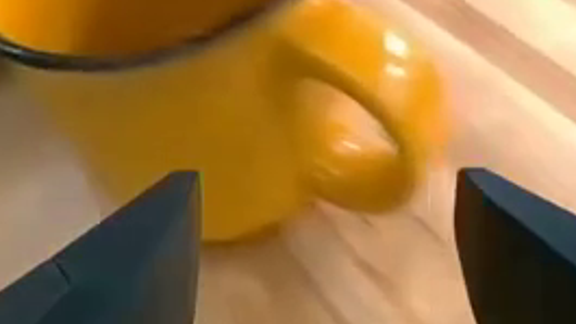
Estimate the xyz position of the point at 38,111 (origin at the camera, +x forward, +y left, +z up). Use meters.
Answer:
(0.278, 0.100, 0.020)

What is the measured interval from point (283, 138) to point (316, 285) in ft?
0.166

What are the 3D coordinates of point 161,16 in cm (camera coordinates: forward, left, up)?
(25.8, 4.7, 5.5)

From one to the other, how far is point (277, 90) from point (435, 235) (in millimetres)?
77

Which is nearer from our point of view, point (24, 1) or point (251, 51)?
point (251, 51)

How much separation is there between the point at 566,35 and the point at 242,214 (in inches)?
5.55

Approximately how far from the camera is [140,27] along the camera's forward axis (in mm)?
255

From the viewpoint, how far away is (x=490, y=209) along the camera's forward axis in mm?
93

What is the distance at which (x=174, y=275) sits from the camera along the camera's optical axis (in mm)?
87

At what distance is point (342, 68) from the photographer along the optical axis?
16.4cm

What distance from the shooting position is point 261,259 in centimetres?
22.6

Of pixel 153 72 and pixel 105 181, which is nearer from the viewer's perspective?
pixel 153 72

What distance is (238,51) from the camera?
0.162 m

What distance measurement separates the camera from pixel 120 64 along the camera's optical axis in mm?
155

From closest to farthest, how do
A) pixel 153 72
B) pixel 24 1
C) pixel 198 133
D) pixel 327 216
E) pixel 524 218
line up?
pixel 524 218, pixel 153 72, pixel 198 133, pixel 24 1, pixel 327 216

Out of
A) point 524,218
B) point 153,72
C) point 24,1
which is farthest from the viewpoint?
point 24,1

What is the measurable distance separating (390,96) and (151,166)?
69 millimetres

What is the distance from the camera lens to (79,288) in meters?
0.069

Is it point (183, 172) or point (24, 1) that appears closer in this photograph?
point (183, 172)

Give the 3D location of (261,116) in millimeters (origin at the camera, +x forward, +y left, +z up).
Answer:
(184, 7, 12)

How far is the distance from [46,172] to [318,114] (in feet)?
0.378

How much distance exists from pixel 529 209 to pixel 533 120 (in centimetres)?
16.2

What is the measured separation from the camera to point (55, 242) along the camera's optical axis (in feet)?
0.789
